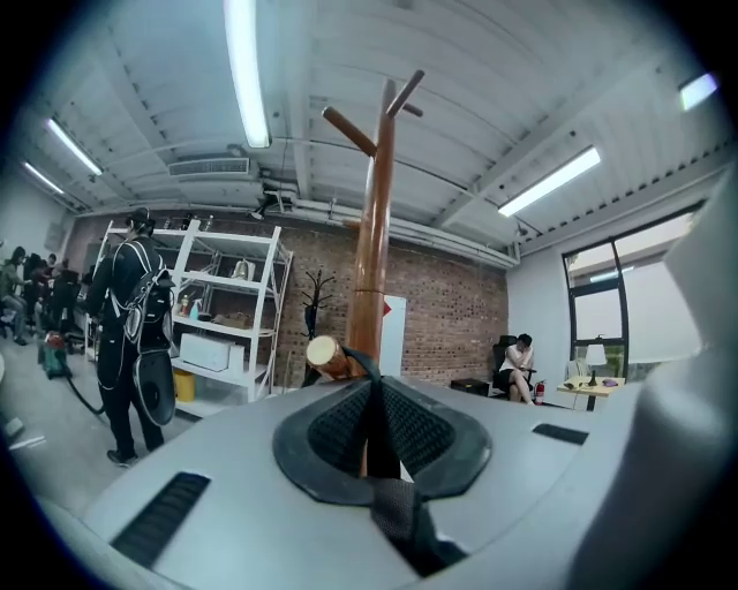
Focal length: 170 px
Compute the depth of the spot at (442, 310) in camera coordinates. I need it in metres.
about 2.283 metres
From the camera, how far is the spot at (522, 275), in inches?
about 97.1 inches
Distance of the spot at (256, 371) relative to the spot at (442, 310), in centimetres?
about 228.6 centimetres
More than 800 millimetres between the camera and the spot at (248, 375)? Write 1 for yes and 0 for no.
1
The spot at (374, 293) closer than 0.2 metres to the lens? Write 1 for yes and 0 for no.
1
